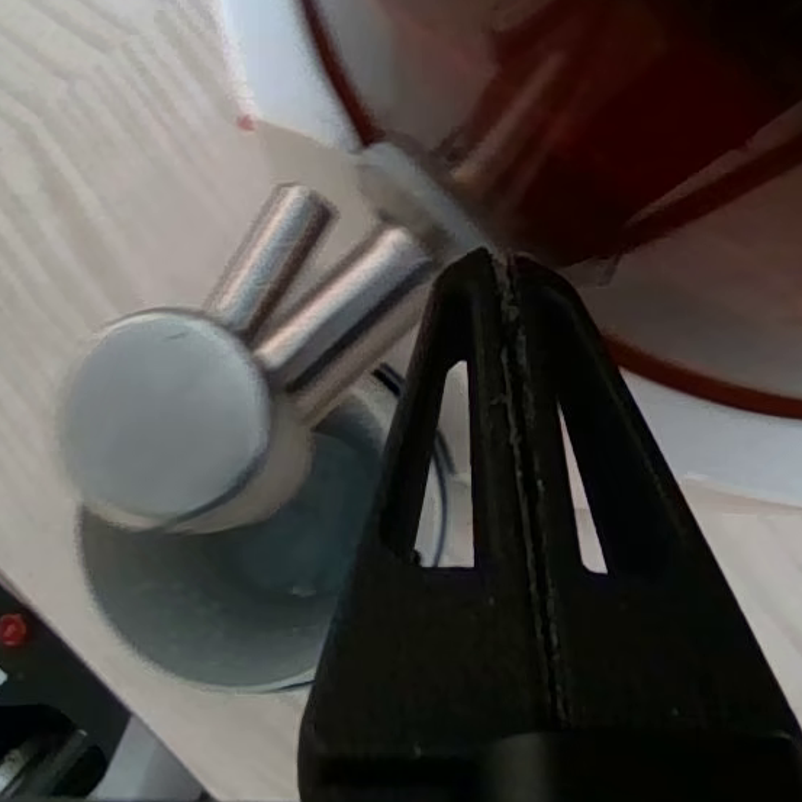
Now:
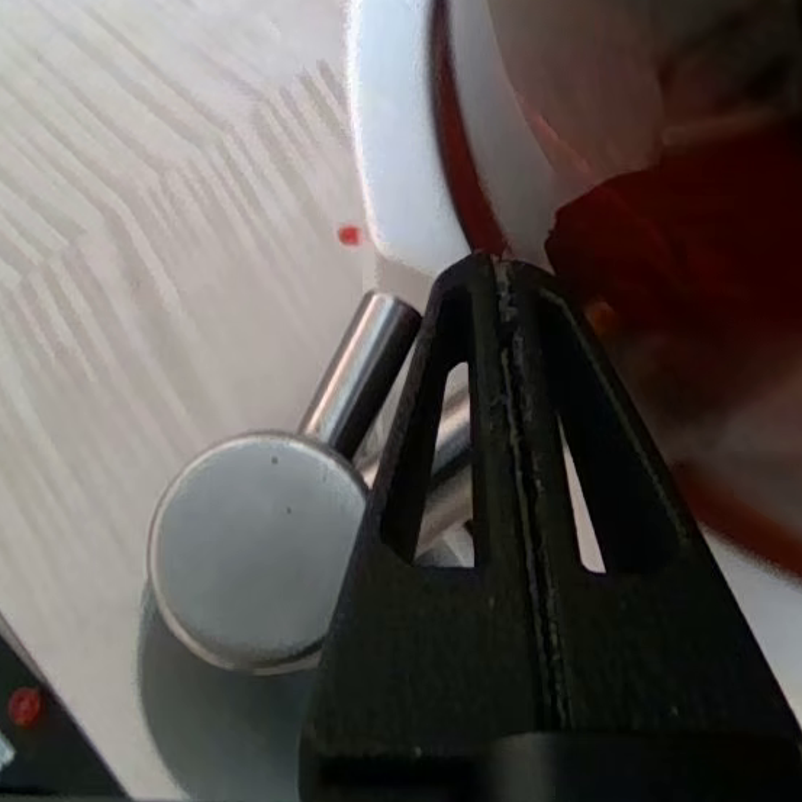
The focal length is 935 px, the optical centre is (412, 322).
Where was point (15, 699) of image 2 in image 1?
[0, 625]
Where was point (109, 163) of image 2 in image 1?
[14, 76]
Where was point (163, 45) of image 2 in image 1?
out of view
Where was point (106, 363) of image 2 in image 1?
[35, 277]
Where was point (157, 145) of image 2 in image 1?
[61, 54]
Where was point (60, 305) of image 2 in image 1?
out of view
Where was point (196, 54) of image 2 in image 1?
out of view
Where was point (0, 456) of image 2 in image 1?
out of view
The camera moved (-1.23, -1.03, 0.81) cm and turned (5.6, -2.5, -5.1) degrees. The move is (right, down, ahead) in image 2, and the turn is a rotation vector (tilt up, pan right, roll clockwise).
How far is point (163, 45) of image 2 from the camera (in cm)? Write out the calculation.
Same point in image 1: out of view, so can't triangulate
Estimated depth ~ 41.4 cm
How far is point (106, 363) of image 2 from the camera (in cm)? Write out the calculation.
Same point in image 1: (35, 277)
Lens distortion: small
Corrected for the turn = (35, 277) rotated by (-5.6, 2.5, 5.1) degrees = (84, 337)
Parallax in y = 337 - 363 = -26 px
Pixels from centre = 337 - 322 = 15 px
Depth = (focal length * move down - pixels from centre * move ahead) / parallax = (935 * (-1.03) - 15 * 0.81) / (-26) = (-963.05 - 12.15) / (-26) = -975.2 / (-26) = 37.5 cm
